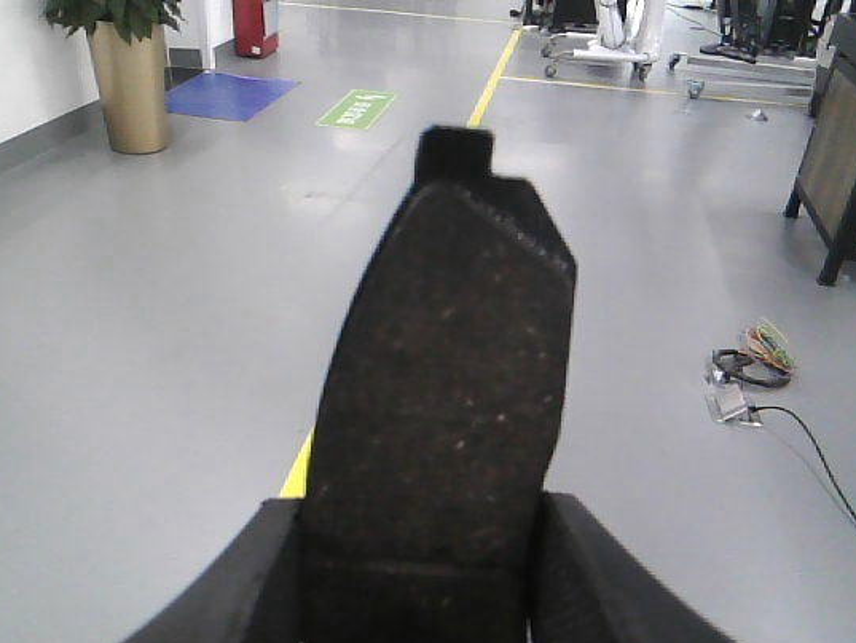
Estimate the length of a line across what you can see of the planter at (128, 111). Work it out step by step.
Real span ~ 43.6 cm
Endpoints: (126, 44), (130, 152)
Span in the image = sqrt((130 - 126)**2 + (152 - 44)**2) = 108 px
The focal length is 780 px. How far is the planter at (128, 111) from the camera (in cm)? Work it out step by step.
Distance from the camera = focal length * real span / span in the image = 780 * 43.6 / 108 = 314.9 cm
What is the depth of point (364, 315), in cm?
11.1
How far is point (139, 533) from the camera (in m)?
1.539
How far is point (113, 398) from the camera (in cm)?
191.3
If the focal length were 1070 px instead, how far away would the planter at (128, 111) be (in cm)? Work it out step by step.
Distance from the camera = focal length * real span / span in the image = 1070 * 43.6 / 108 = 432.0 cm
